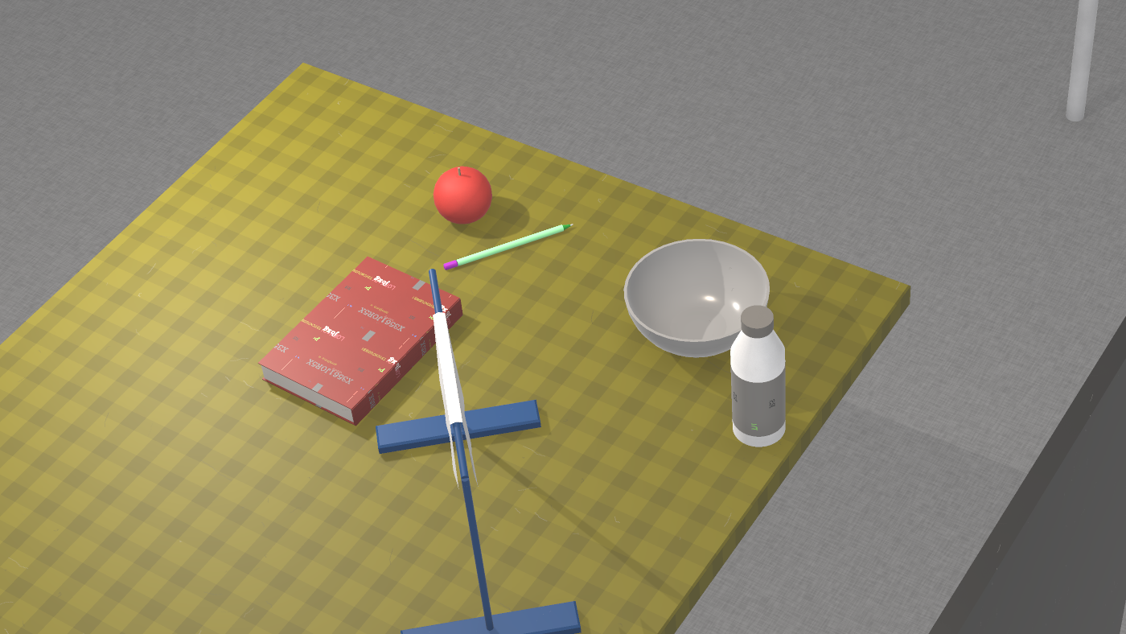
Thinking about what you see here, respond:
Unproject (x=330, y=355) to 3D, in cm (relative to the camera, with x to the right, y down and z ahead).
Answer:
(-23.3, 3.8, 217.2)

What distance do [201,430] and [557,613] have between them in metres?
0.438

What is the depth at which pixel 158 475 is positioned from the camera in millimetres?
2110

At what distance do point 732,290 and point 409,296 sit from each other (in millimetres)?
331

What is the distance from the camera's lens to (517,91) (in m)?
3.558

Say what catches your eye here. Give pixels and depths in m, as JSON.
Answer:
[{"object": "pen", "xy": [505, 246], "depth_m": 2.291}, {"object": "book", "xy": [359, 340], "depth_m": 2.184}]

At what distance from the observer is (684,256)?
220.9cm

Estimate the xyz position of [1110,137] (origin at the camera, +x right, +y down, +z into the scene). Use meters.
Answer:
(0.854, -0.280, 3.369)

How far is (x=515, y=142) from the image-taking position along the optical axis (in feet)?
7.929

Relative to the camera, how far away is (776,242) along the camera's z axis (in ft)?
7.456

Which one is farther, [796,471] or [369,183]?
[796,471]

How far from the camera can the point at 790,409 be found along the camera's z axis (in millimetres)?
2108

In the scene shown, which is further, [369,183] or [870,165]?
[870,165]

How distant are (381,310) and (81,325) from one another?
32.4cm

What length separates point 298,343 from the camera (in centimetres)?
218.8

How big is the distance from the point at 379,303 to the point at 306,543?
0.296 metres

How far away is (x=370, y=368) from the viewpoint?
2.156m

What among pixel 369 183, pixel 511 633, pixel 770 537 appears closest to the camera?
pixel 511 633
